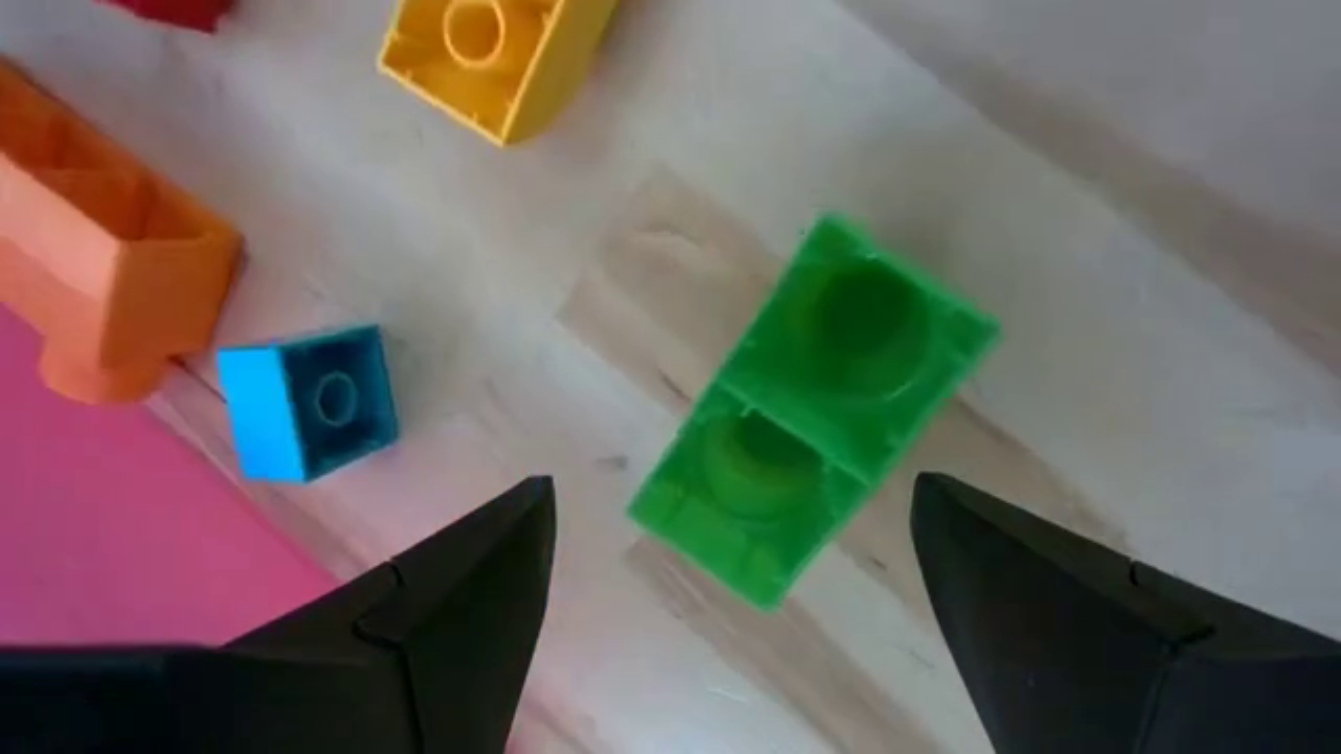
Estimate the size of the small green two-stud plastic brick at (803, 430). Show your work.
Real size ~ 6.1 cm
Edges: (709, 570), (913, 268)
Apparent size = sqrt((913 - 709)**2 + (570 - 268)**2) = 364 px
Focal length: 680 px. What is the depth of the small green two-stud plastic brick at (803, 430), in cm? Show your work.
Depth = focal length * real size / apparent size = 680 * 6.1 / 364 = 11.4 cm
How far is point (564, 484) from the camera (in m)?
0.171
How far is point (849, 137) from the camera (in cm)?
13.1
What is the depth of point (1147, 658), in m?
0.060
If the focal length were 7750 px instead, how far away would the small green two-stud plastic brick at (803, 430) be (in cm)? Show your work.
Depth = focal length * real size / apparent size = 7750 * 6.1 / 364 = 129.9 cm
